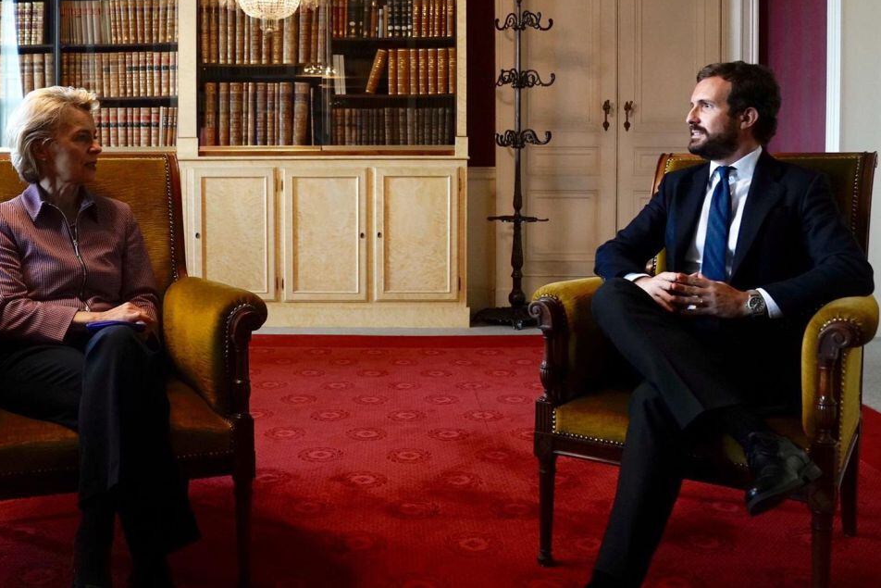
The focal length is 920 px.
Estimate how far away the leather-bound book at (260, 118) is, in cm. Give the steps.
Endpoints: (262, 83), (260, 145)
Real size ≈ 33.7 cm
Size in the image = sqrt((262 - 260)^2 + (145 - 83)^2) = 62 px
Depth = focal length * real size / size in the image = 920 * 33.7 / 62 = 500.1 cm
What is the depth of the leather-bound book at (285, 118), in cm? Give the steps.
Endpoints: (286, 83), (285, 145)
Real size ≈ 34.0 cm
Size in the image = sqrt((286 - 285)^2 + (145 - 83)^2) = 62 px
Depth = focal length * real size / size in the image = 920 * 34.0 / 62 = 504.5 cm
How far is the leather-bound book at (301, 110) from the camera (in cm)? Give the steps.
Endpoints: (301, 82), (300, 145)
Real size ≈ 34.4 cm
Size in the image = sqrt((301 - 300)^2 + (145 - 82)^2) = 63 px
Depth = focal length * real size / size in the image = 920 * 34.4 / 63 = 502.3 cm
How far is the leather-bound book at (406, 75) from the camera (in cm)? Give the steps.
Endpoints: (406, 48), (406, 95)
Real size ≈ 25.4 cm
Size in the image = 95 - 48 = 47 px
Depth = focal length * real size / size in the image = 920 * 25.4 / 47 = 497.2 cm
